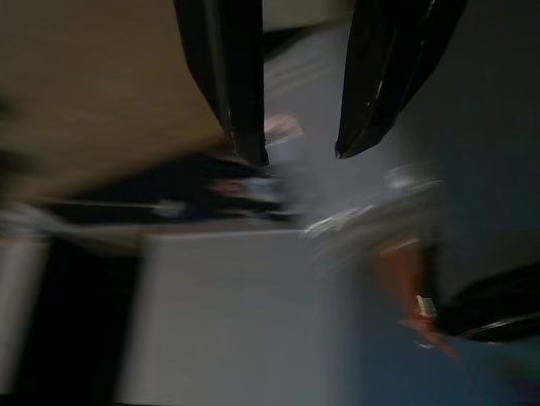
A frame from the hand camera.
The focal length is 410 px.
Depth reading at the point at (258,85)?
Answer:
75 mm
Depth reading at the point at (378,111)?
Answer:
82 mm
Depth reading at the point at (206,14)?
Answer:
62 mm
